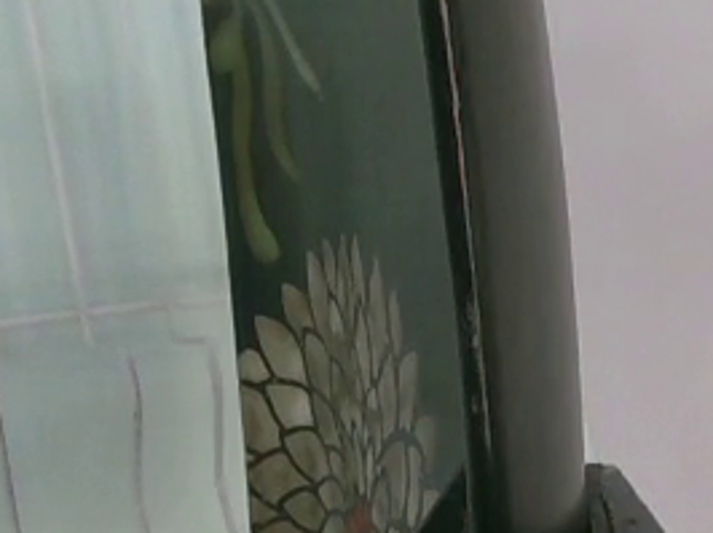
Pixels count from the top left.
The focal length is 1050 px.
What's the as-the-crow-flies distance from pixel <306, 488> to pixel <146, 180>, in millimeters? Just about 169mm.
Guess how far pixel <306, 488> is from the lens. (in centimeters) Somewhere near 25.3cm.
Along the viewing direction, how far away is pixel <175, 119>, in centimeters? Roughly 39.8cm.
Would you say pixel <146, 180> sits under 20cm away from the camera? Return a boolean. false
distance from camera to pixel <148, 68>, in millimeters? It's roughly 395mm from the lens.
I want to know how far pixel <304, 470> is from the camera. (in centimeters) 25.2cm or so.
